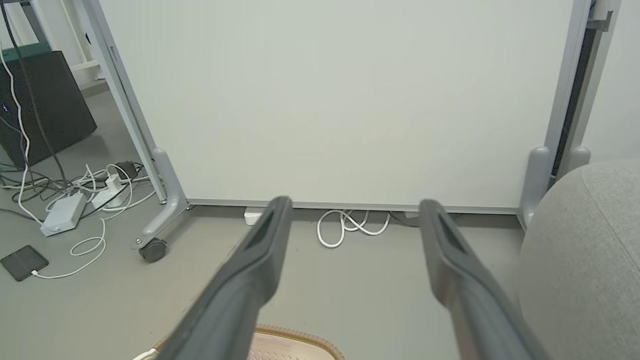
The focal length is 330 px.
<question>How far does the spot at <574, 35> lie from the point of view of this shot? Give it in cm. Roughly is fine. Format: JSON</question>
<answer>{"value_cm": 53}</answer>
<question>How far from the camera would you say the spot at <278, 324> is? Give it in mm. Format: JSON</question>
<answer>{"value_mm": 657}</answer>
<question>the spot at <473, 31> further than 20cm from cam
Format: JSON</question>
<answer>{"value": true}</answer>
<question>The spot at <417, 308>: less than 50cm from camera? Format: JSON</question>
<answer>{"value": false}</answer>
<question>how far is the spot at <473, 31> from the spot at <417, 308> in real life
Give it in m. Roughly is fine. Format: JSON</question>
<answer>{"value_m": 0.55}</answer>
